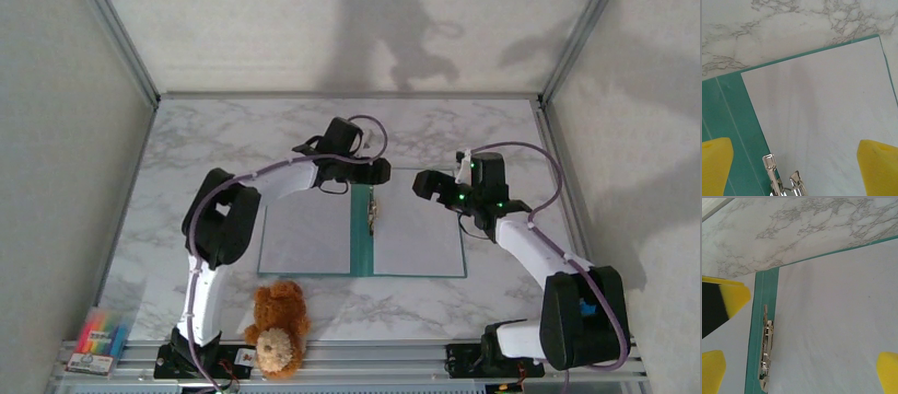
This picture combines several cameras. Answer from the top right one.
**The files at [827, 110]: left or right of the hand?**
right

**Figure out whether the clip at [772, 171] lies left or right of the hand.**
left

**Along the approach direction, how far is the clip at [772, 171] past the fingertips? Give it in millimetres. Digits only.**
16

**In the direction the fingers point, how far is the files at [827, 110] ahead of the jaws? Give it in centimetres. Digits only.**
8.4

